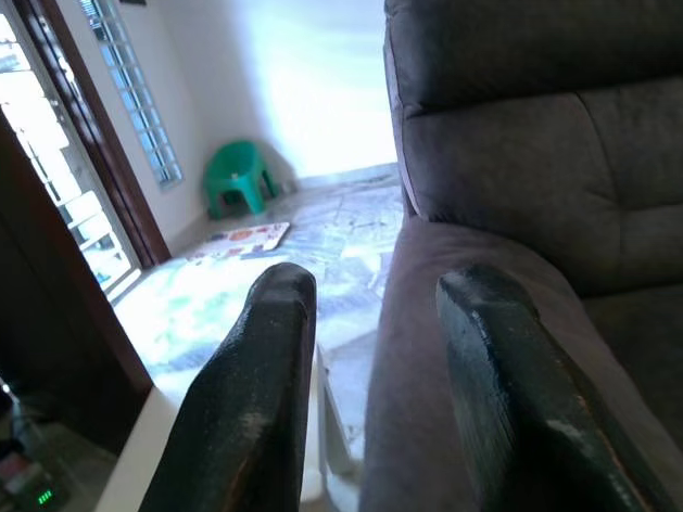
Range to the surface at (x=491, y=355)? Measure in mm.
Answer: approx. 65 mm
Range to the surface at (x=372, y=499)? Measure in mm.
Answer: approx. 338 mm
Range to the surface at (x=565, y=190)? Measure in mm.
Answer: approx. 677 mm
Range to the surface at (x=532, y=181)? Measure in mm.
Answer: approx. 682 mm
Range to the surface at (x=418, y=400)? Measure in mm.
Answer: approx. 390 mm
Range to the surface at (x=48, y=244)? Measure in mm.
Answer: approx. 804 mm
